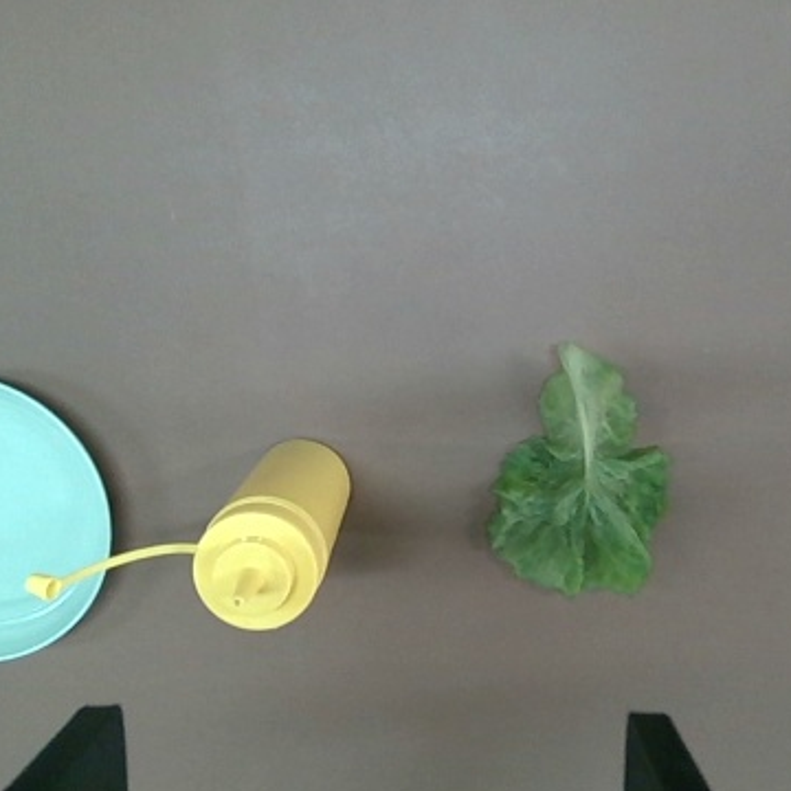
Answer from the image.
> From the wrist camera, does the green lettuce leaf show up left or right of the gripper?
right
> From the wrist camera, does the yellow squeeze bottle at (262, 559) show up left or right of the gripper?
left
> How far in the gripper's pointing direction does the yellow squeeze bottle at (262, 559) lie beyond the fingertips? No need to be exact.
236 millimetres
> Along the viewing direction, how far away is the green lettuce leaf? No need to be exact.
554 millimetres
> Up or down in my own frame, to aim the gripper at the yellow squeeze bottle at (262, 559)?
down
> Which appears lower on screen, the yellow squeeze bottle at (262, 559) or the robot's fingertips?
the robot's fingertips
